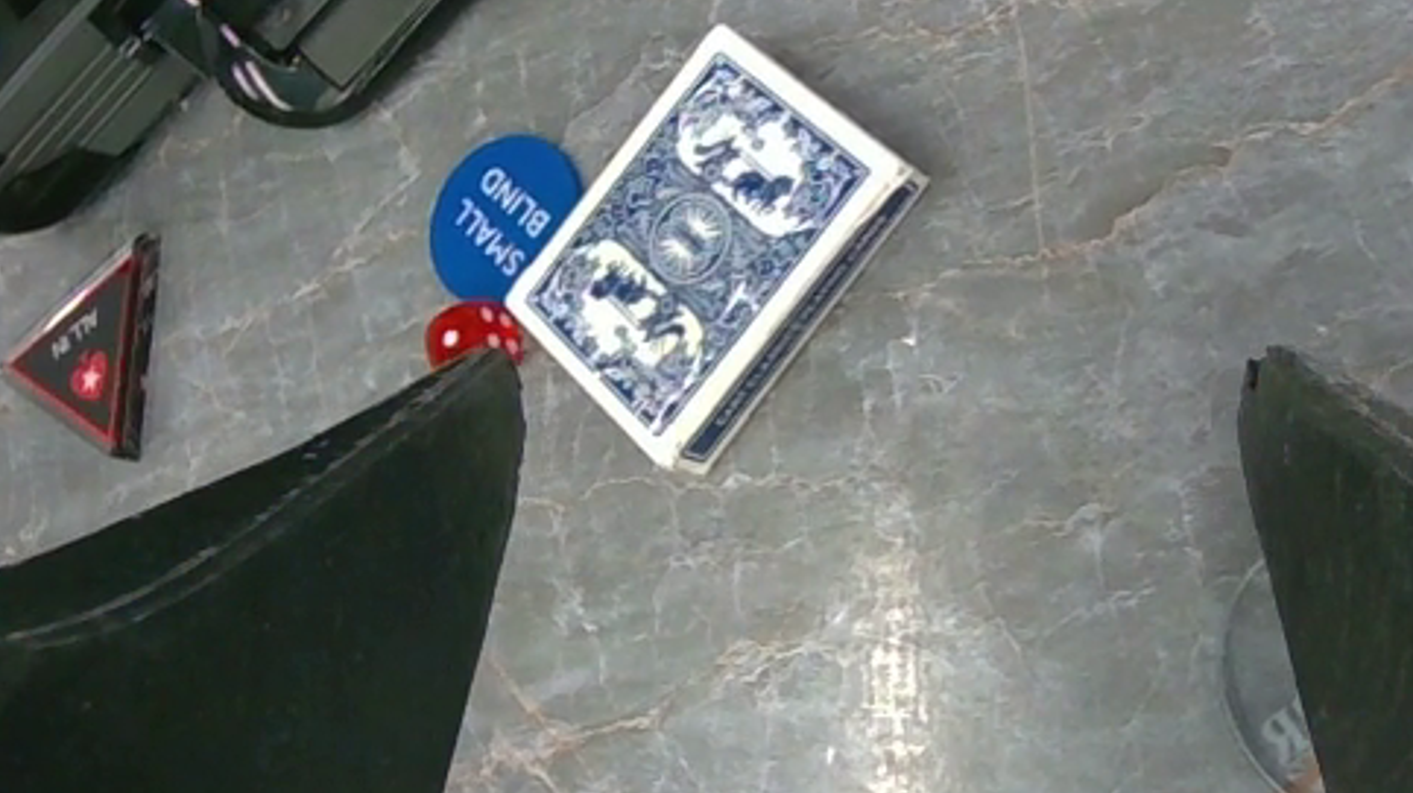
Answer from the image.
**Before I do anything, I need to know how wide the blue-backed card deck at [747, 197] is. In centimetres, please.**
8.9 centimeters

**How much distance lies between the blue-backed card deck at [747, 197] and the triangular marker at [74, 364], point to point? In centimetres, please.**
23.6 centimeters

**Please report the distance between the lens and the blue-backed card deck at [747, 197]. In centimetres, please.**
30.0 centimeters

